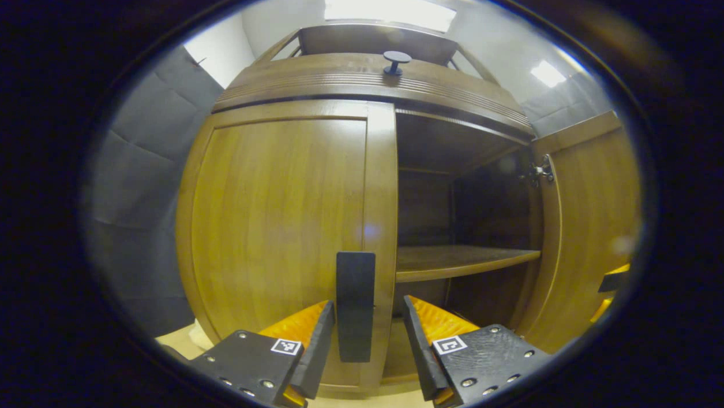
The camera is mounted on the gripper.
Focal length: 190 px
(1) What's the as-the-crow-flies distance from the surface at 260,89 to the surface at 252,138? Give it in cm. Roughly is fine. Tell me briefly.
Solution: Going straight from the surface at 260,89 to the surface at 252,138 covers 9 centimeters.
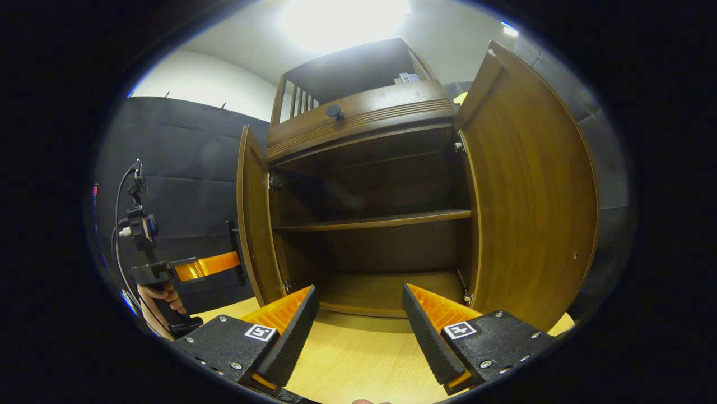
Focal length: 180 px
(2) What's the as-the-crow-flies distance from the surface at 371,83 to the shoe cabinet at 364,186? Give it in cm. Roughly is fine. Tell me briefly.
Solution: Going straight from the surface at 371,83 to the shoe cabinet at 364,186 covers 61 centimeters.
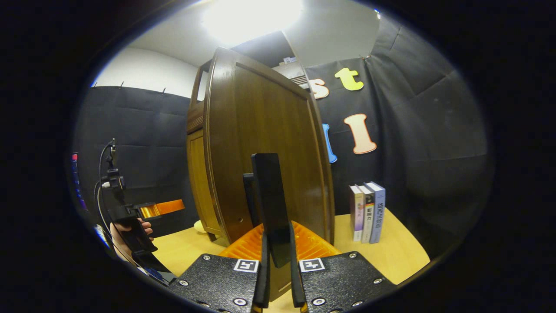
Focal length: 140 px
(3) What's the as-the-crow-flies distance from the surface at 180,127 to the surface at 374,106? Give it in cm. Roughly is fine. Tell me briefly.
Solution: Going straight from the surface at 180,127 to the surface at 374,106 covers 171 centimeters.
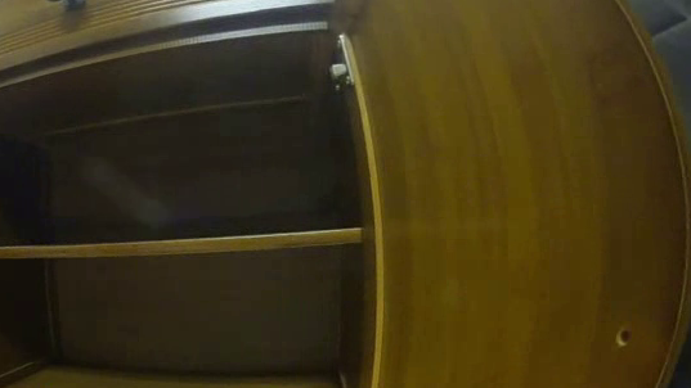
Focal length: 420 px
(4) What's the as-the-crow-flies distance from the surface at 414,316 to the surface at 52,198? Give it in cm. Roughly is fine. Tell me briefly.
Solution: Going straight from the surface at 414,316 to the surface at 52,198 covers 68 centimeters.
